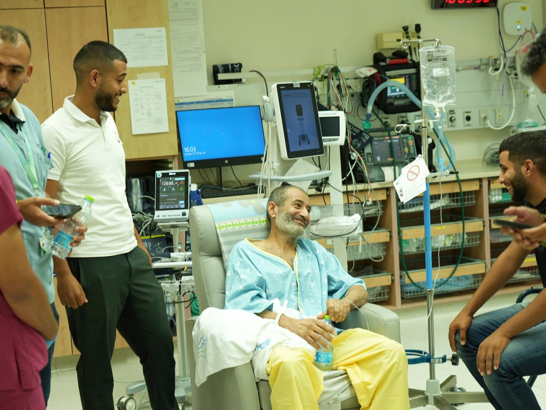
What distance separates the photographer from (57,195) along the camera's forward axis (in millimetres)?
2306

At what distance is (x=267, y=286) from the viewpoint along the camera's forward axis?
2639mm

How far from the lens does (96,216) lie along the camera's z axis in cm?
233

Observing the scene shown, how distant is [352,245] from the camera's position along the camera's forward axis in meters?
4.38

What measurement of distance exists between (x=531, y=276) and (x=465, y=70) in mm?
1722

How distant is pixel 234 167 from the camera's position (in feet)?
15.1

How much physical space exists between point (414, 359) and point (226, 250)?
1.05 m

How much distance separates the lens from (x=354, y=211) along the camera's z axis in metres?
3.29

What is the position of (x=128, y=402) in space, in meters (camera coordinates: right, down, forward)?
(-0.71, 0.97, 3.09)

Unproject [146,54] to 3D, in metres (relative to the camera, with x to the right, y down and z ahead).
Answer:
(-0.76, -0.90, 3.77)

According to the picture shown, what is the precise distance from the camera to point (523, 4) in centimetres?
520

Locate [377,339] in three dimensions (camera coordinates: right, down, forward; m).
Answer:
(0.40, 0.52, 2.39)

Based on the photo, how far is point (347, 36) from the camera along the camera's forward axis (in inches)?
190

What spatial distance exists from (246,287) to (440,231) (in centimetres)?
233

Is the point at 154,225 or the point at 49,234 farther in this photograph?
the point at 154,225

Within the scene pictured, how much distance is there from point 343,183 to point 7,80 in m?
2.67

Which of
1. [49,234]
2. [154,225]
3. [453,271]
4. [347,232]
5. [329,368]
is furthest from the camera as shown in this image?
[453,271]

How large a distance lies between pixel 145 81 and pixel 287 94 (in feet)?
3.69

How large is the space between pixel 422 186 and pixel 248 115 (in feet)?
6.41

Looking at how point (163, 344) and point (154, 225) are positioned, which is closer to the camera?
point (163, 344)

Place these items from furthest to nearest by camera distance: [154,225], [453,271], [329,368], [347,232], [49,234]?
[453,271] > [154,225] > [347,232] > [329,368] > [49,234]

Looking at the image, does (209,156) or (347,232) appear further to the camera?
(209,156)

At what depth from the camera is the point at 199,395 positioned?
8.54 ft
